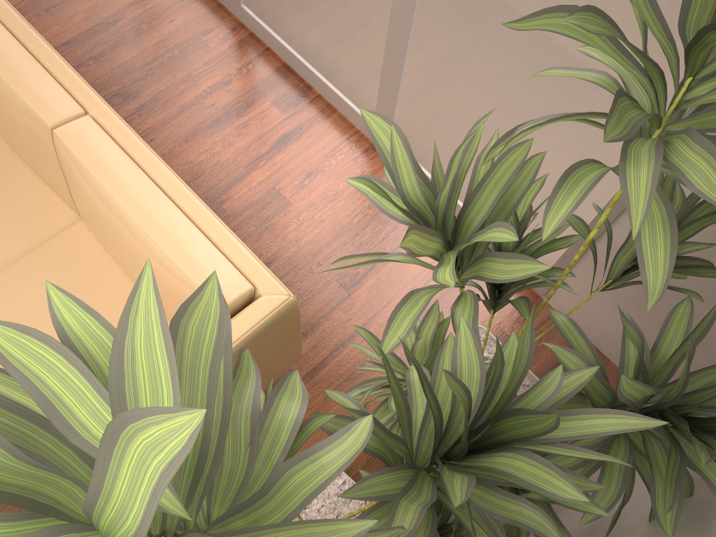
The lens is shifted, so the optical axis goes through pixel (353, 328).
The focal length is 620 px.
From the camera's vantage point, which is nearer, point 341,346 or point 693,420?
point 693,420

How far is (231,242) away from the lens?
5.97ft

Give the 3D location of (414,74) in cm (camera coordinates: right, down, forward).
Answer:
(23, -97, 235)

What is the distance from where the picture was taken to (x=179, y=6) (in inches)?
123

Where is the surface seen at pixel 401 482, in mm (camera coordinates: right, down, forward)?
(97, 312, 1251)

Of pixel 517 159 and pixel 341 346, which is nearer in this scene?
pixel 517 159

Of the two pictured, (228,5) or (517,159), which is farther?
(228,5)

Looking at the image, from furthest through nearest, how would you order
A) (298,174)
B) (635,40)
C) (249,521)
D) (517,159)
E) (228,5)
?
(228,5)
(298,174)
(635,40)
(517,159)
(249,521)

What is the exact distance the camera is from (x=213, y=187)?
2.79 m

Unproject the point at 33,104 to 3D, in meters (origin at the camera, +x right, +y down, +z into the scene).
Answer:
(-0.98, -0.68, 1.89)

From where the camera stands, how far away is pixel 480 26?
1944 millimetres

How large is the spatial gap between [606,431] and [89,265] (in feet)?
5.99

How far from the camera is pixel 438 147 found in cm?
254

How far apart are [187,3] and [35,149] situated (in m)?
1.52

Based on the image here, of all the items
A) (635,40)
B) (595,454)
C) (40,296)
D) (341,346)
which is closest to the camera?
(595,454)

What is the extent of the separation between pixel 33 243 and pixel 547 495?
198 centimetres

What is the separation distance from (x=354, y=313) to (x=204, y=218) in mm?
946

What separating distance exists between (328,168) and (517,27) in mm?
1840

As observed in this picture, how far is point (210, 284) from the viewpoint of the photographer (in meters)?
0.67

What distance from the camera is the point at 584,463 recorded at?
52.5 inches

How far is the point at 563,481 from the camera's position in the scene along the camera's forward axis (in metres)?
1.01

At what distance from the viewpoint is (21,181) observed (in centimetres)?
228

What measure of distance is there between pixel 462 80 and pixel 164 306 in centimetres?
129
